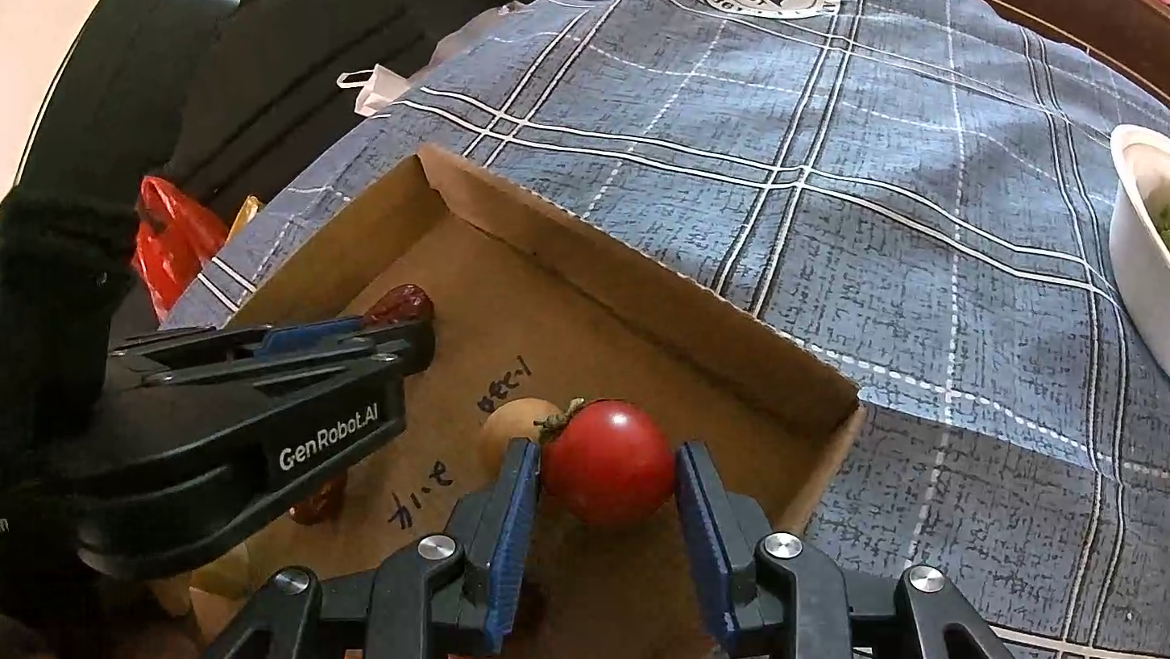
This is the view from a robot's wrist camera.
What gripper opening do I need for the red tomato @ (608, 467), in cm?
About 2.9 cm

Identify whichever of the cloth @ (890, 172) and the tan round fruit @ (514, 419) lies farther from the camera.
The cloth

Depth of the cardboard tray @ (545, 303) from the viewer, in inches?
About 7.2 in

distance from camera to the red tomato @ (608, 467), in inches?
About 4.2 in

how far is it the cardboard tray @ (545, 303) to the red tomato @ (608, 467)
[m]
About 0.088 m

